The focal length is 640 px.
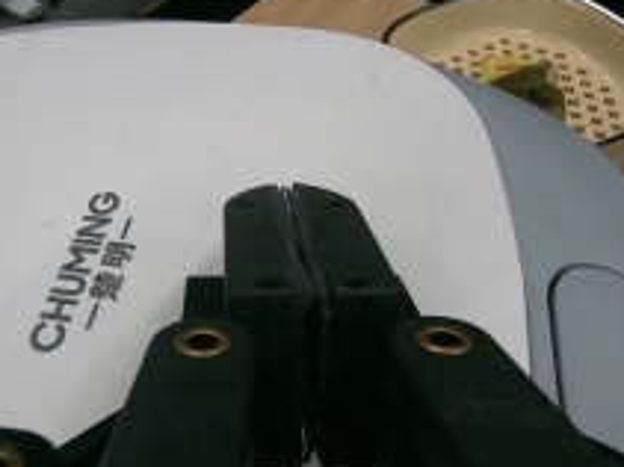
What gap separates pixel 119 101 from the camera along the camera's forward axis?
146mm

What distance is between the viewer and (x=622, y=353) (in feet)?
0.372

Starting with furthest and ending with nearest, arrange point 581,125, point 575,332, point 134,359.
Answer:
point 581,125, point 575,332, point 134,359

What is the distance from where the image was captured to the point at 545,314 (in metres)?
0.116

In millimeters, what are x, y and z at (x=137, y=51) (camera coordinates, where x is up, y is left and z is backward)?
(46, 44, -160)

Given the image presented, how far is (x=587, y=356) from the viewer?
112 mm

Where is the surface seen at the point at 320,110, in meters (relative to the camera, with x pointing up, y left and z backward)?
(0.028, -0.002, -0.148)

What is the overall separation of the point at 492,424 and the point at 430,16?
373 millimetres

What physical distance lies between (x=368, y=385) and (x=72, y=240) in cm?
6.6

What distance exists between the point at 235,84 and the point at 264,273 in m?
0.079

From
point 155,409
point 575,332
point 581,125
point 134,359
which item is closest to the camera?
point 155,409

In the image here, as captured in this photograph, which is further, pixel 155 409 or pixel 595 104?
pixel 595 104

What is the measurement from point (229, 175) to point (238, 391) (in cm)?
6.2

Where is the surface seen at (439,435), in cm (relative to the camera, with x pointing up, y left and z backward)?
(-2.0, -1.2, -6.4)

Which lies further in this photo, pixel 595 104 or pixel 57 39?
pixel 595 104

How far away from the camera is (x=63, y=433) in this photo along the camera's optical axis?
8.2 cm

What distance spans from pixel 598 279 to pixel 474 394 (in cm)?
6.6

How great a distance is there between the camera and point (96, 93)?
0.485 ft

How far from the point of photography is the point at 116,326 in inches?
3.93

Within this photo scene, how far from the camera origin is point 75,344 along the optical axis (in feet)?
0.337

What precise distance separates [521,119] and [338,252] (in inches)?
3.16

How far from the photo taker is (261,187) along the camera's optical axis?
0.111 m

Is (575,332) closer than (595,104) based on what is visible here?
Yes
